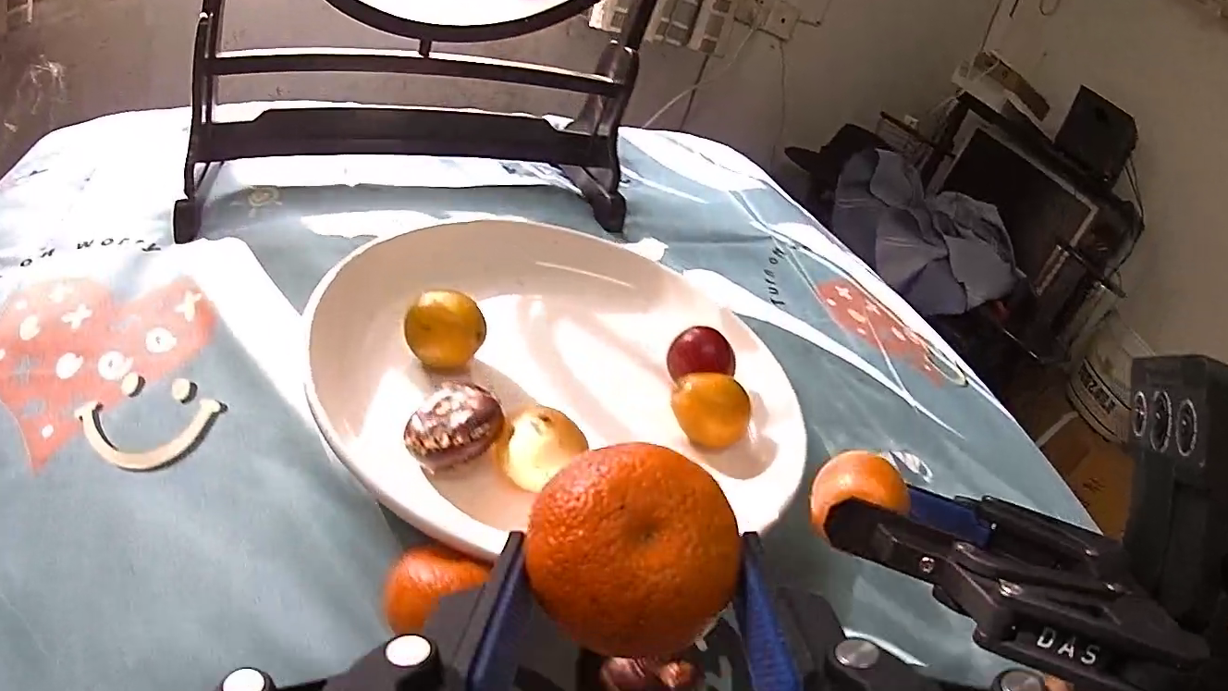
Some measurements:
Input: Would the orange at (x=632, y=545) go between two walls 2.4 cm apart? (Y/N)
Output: N
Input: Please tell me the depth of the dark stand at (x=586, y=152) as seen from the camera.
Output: Approximately 47.8 cm
